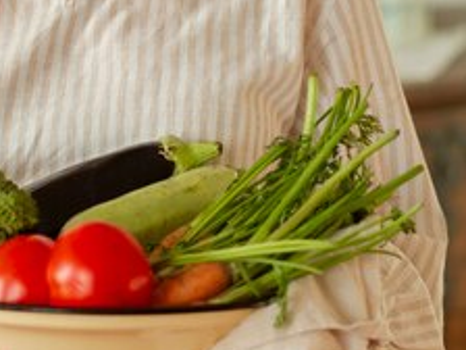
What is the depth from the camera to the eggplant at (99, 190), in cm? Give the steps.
Opposite edges: (38, 216), (163, 150)
Physical span across the view ≈ 10.9 cm
Apparent span = √((163 − 38)² + (216 − 150)²) = 141 px
Focal length ≈ 2070 px
Depth = focal length × physical span ÷ apparent span = 2070 × 10.9 ÷ 141 = 160.0 cm
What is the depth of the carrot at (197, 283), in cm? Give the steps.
Opposite edges: (154, 295), (230, 278)
Physical span across the view ≈ 5.5 cm
Apparent span = √((230 − 154)² + (295 − 278)²) = 78 px
Depth = focal length × physical span ÷ apparent span = 2070 × 5.5 ÷ 78 = 146.0 cm
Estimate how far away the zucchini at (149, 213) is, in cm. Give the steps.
Opposite edges: (61, 233), (226, 167)
Physical span across the view ≈ 12.9 cm
Apparent span = √((226 − 61)² + (233 − 167)²) = 178 px
Depth = focal length × physical span ÷ apparent span = 2070 × 12.9 ÷ 178 = 150.0 cm
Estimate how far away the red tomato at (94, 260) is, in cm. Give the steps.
Opposite edges: (46, 273), (154, 274)
Physical span across the view ≈ 7.2 cm
Apparent span = √((154 − 46)² + (274 − 273)²) = 108 px
Depth = focal length × physical span ÷ apparent span = 2070 × 7.2 ÷ 108 = 138.0 cm
